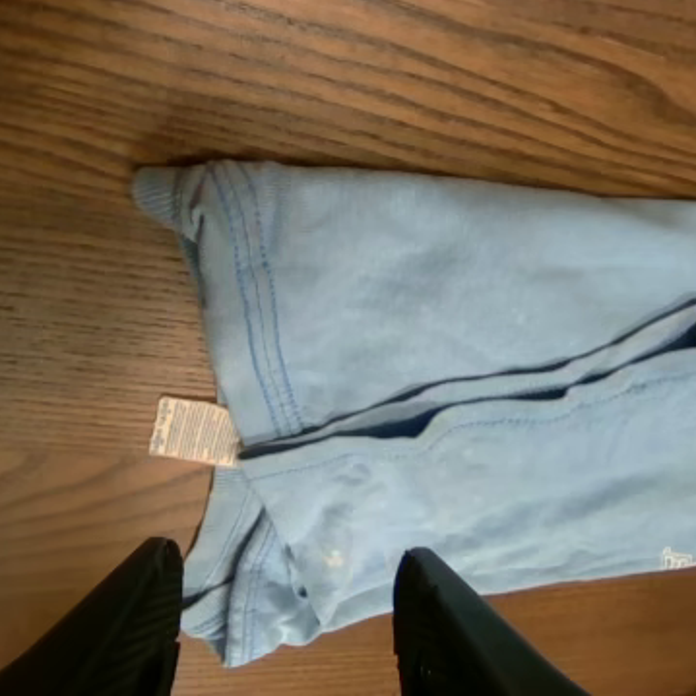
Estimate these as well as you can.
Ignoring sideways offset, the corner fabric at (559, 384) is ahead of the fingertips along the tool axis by 4.8 inches.
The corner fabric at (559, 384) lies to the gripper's right.
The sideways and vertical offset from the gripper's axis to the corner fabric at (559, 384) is 3.7 inches to the right and 1.4 inches down.
